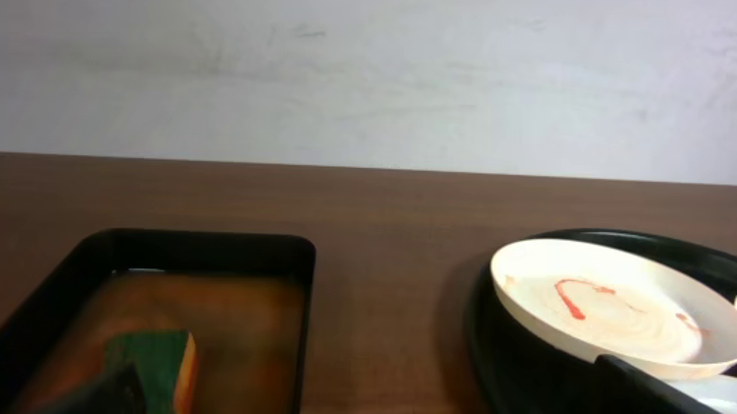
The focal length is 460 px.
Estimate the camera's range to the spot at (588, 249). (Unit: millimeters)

428 millimeters

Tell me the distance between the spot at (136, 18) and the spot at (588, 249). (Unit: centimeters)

55.0 centimeters

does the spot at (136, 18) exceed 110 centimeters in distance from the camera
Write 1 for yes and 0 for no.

0

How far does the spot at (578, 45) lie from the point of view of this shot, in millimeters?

569 millimeters

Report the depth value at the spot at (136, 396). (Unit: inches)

3.6 inches

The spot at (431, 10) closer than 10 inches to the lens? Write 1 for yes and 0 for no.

0

